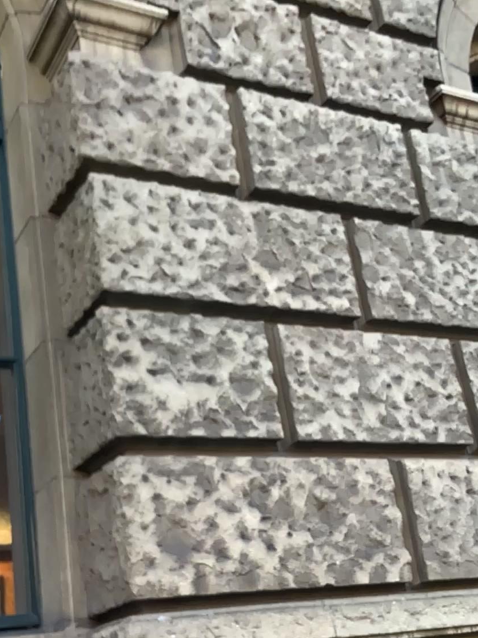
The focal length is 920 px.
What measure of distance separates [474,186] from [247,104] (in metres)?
1.13

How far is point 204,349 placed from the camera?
312 cm

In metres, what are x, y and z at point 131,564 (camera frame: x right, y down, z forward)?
(-0.32, 0.73, 2.70)

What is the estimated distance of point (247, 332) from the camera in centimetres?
325

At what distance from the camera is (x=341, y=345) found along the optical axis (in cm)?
345

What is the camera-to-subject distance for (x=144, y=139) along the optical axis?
338 centimetres

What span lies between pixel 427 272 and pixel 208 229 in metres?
1.01

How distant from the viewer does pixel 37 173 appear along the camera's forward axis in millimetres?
3479

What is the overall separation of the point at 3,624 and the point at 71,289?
1.13 metres

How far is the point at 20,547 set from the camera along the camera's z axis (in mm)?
3177

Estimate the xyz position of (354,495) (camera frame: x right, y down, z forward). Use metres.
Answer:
(0.40, 0.61, 3.17)

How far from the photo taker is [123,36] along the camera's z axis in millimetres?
3573

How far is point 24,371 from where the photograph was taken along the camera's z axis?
10.9 ft

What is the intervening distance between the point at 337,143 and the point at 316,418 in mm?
1262

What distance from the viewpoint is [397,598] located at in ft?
10.2

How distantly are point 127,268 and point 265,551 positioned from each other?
1036mm

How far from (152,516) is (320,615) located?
0.64m

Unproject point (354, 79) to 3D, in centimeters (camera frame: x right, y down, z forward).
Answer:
(50, -104, 412)
